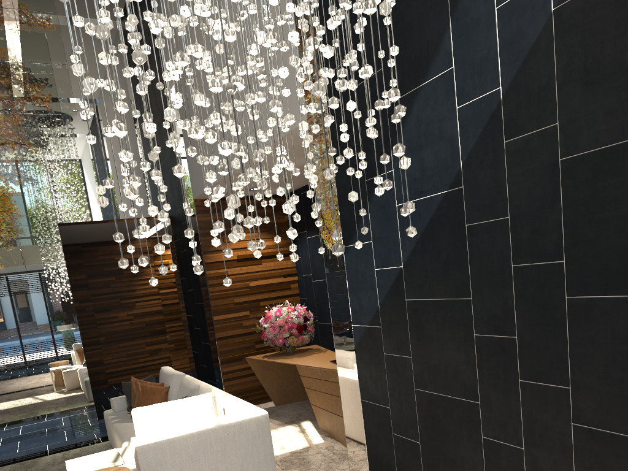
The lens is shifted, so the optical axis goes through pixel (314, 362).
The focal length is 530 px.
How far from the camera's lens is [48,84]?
245 inches

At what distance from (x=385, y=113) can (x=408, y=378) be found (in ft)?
5.17

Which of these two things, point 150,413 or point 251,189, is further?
point 251,189

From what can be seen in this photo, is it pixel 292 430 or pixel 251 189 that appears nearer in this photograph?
pixel 292 430

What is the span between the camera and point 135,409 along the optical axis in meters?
4.01

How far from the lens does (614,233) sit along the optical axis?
6.57 feet

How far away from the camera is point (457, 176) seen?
2.65m

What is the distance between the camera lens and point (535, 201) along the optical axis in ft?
7.48

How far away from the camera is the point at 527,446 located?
2584mm

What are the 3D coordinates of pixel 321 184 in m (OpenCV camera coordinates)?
(0.06, -1.29, 3.83)

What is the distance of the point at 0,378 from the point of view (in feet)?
23.2

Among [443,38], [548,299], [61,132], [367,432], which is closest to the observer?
[548,299]

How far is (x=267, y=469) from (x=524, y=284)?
255cm

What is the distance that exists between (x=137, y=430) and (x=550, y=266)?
3.05 m

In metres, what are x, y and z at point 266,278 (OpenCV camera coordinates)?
(-0.65, -1.15, 7.20)

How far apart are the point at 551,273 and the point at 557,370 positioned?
0.43 metres

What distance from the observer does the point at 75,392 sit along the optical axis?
296 inches

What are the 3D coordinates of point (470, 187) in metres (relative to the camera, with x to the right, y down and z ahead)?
(0.77, -0.85, 2.59)

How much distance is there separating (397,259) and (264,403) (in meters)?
4.46

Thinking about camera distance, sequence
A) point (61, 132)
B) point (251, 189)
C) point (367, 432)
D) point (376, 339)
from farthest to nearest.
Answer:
point (61, 132)
point (251, 189)
point (367, 432)
point (376, 339)

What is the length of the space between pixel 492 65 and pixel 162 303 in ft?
30.5

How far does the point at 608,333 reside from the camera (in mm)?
2098
